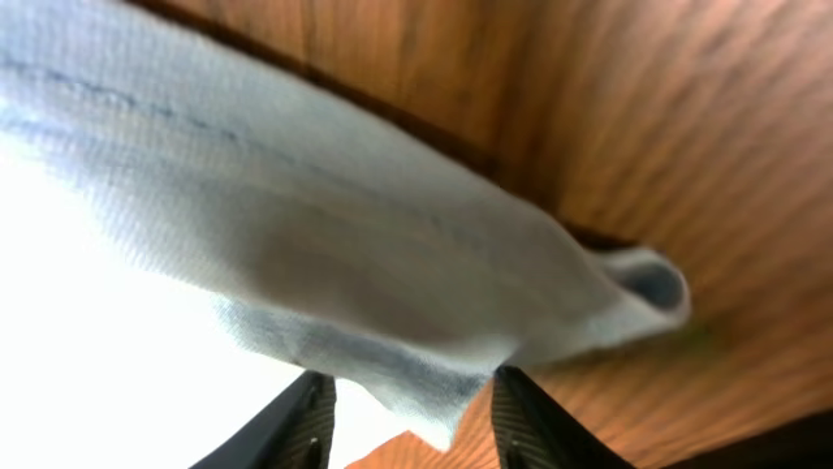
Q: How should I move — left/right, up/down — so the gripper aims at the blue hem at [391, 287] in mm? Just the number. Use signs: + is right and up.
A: -3, +34
